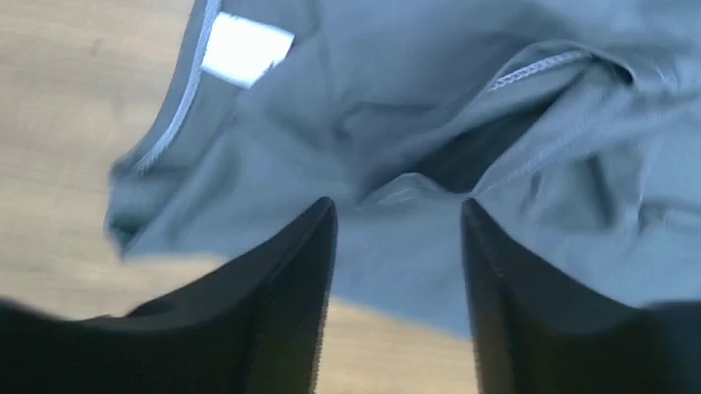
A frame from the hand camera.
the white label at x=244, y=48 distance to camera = 21.7 cm
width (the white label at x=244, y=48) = 2.9 cm
